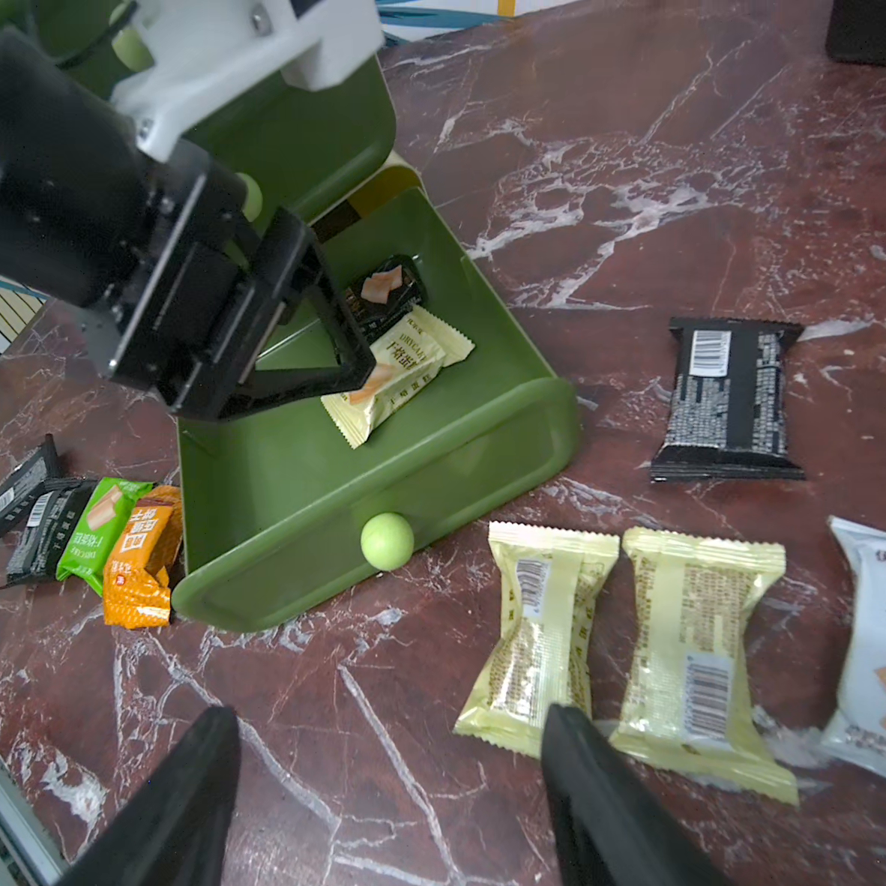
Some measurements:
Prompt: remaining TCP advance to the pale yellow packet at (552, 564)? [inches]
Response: 4.2

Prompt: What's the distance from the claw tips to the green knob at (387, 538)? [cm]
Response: 12.7

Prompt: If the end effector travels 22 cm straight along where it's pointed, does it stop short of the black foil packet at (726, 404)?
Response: No

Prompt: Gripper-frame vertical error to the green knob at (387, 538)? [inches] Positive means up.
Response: -1.8

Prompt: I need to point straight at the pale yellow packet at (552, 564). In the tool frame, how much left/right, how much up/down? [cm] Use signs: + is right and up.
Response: [+6.7, -4.9]

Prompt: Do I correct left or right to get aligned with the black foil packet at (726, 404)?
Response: right

